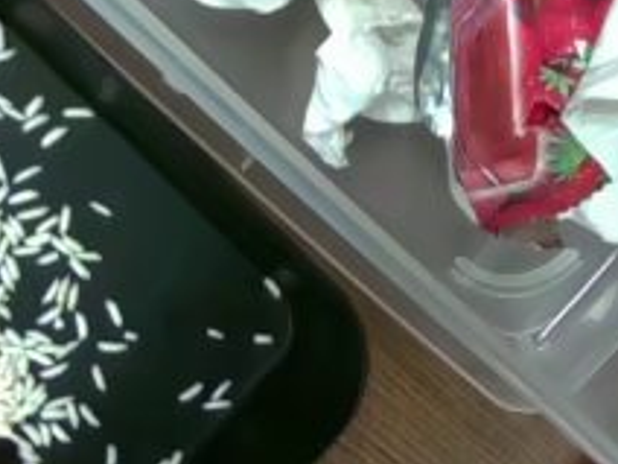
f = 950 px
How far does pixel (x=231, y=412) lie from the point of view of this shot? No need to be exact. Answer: 11 inches.
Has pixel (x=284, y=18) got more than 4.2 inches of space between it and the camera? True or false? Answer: True.
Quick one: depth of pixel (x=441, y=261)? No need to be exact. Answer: 11 inches.
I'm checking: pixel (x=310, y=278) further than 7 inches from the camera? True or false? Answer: True.
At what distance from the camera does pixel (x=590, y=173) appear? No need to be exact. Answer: 8 inches.
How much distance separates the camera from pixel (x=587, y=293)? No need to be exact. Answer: 11 inches.
